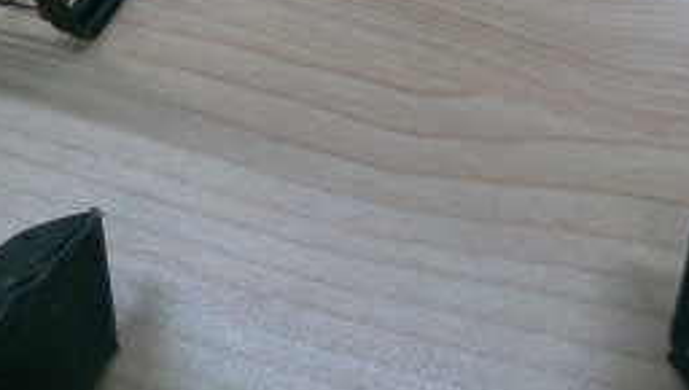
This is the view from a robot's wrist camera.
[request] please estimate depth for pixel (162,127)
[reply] 0.115 metres
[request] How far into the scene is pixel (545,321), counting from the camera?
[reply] 0.098 metres
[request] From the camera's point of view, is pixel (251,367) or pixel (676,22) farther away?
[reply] pixel (676,22)
